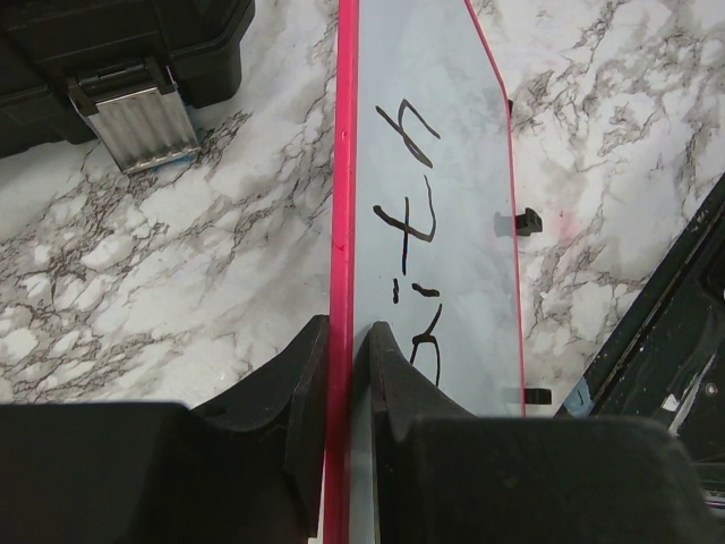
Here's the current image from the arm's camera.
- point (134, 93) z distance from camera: 29 cm.
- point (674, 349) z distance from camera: 42 cm.
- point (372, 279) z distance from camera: 15 cm.
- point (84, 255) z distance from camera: 34 cm.
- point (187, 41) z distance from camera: 28 cm.
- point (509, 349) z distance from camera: 33 cm.
